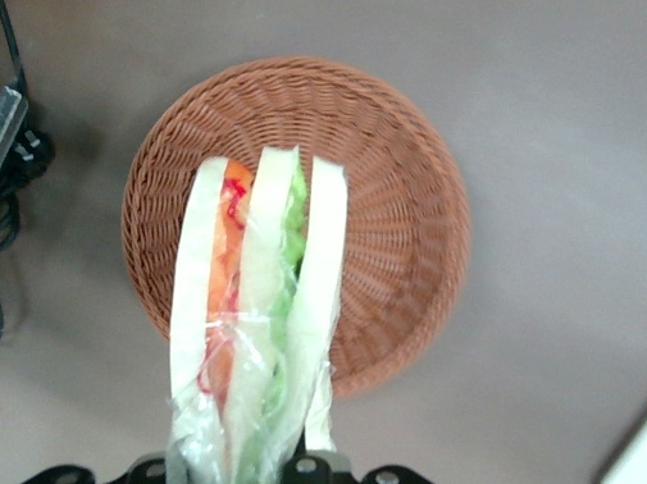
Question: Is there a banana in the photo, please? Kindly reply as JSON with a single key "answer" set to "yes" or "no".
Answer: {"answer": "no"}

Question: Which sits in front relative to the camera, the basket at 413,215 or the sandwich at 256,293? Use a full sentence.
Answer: Of the basket at 413,215 and the sandwich at 256,293, the one in front from the camera's view is the sandwich.

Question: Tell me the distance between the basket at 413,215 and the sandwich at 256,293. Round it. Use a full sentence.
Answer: The 3D distance between the basket at 413,215 and the sandwich at 256,293 comes to 0.33 metres.

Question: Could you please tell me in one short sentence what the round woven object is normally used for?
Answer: It is normally used for holding or serving items such as bread or fruit.

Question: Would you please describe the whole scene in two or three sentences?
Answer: A sandwich partly wrapped in clear plastic is held over a round brown wicker basket on a plain grey surface. Black gripper parts show along the bottom edge. Some black cables are at the left, and a pale object is just visible in the lower right corner.

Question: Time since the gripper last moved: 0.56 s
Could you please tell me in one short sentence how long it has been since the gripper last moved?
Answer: The gripper last moved 0.56 s ago.

